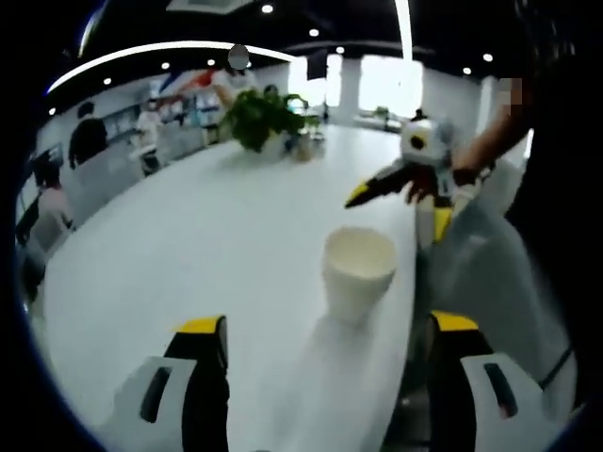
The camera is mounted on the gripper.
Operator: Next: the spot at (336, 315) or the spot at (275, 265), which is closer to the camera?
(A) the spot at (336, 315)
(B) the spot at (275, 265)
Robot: A
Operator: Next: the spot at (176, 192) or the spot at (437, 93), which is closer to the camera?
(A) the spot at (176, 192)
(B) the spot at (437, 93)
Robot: A
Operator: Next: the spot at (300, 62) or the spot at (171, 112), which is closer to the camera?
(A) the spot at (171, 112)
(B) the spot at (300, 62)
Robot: A
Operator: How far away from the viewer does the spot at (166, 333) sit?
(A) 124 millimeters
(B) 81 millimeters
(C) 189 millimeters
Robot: C
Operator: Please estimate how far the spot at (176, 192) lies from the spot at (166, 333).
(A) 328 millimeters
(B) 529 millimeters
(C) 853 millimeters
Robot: B
